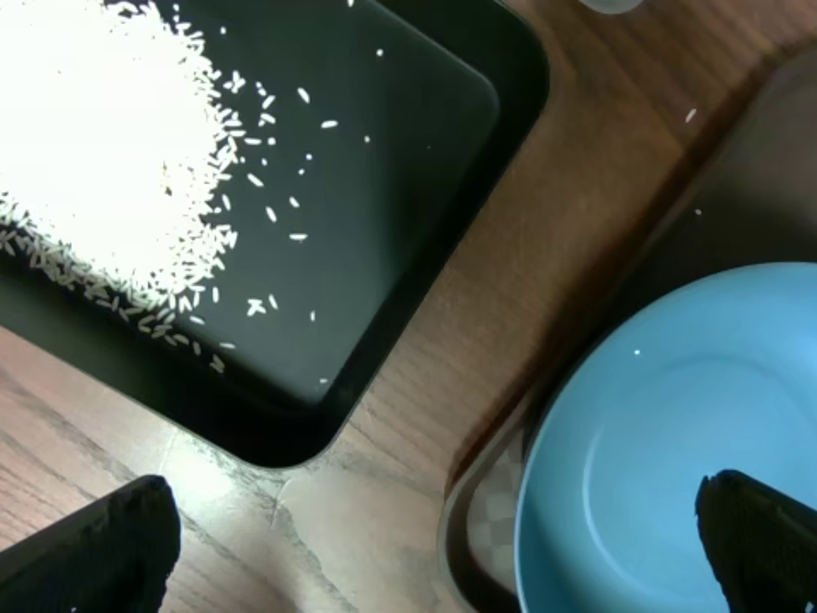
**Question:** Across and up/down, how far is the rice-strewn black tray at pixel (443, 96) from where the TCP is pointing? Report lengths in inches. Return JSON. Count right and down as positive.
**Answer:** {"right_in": 0.1, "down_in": -2.0}

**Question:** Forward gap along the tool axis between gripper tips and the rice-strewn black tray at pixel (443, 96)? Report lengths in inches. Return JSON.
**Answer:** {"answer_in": 6.8}

